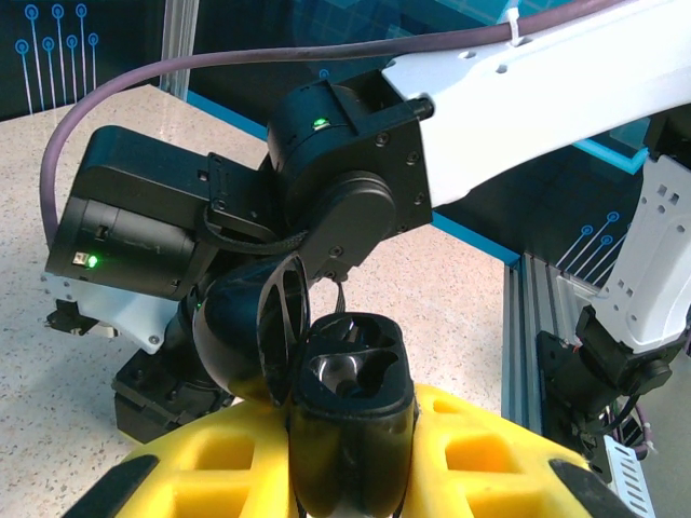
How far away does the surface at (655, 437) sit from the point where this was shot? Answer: 0.515 meters
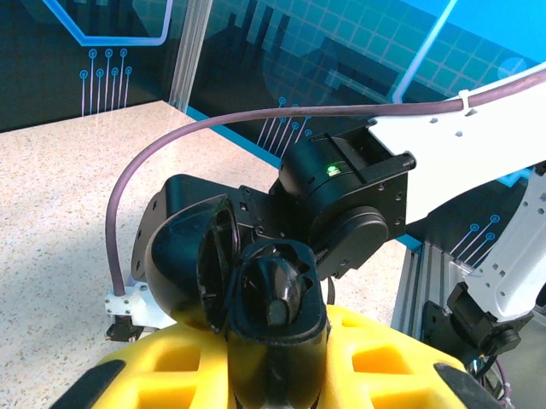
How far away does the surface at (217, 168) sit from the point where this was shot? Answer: 0.707 meters
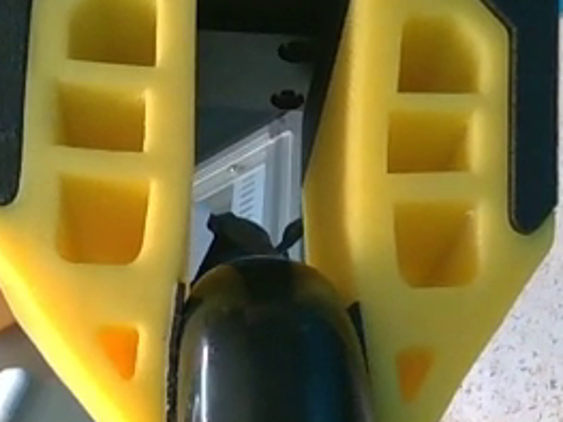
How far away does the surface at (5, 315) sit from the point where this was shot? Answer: 0.890 meters
